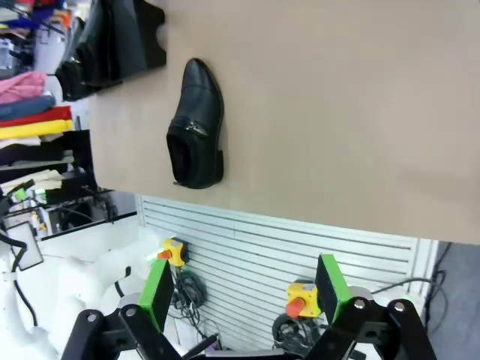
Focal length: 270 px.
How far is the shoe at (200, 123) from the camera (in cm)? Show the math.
True size ≈ 9.7 cm
Edge pixels: (171, 123), (220, 123)
Apparent size = 220 − 171 = 49 px
Distance = focal length × true size ÷ apparent size = 270 × 9.7 ÷ 49 = 53.4 cm
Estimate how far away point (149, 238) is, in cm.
99.3
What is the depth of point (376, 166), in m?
0.382
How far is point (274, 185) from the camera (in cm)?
50.4
